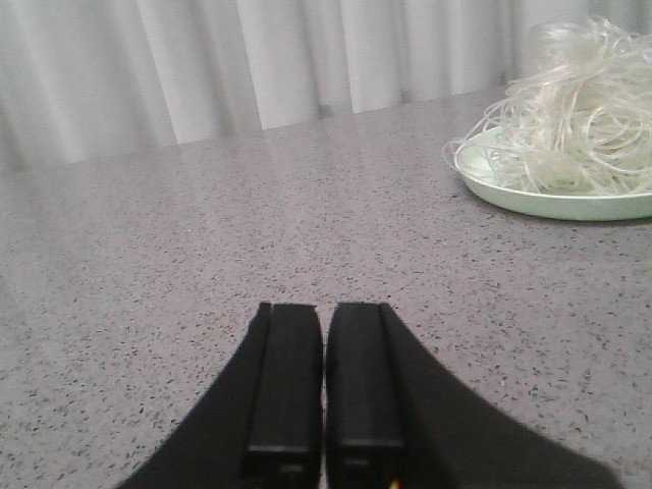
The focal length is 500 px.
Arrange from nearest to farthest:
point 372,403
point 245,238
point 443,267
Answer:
point 372,403 → point 443,267 → point 245,238

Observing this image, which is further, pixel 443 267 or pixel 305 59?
pixel 305 59

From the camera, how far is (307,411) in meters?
0.079

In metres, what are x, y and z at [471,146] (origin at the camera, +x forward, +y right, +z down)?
(0.423, 0.122, -0.064)

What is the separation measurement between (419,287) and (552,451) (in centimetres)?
21.2

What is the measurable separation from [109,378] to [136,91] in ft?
1.821

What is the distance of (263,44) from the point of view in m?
0.657

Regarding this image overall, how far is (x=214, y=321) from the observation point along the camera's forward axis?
0.921 ft

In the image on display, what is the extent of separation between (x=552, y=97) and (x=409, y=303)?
0.177m

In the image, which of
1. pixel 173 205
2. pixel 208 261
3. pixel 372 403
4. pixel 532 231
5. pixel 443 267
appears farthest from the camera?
pixel 173 205

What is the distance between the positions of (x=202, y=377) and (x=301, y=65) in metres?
0.527

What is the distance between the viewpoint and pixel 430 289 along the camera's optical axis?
27.0 centimetres

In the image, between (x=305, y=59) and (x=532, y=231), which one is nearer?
(x=532, y=231)

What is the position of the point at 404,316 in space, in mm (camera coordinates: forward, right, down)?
(253, 39, 48)

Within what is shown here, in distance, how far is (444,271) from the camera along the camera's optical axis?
0.285 metres

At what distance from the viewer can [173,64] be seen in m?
0.666

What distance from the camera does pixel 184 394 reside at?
0.230 meters

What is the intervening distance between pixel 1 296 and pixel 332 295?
24.9 centimetres

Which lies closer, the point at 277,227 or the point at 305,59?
the point at 277,227

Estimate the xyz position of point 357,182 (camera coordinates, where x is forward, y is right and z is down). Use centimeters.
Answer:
(44.0, 2.7, -3.4)

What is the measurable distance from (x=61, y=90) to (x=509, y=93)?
59.0cm

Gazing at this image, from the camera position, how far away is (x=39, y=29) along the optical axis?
0.644m

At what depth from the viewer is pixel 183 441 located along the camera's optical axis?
68 millimetres
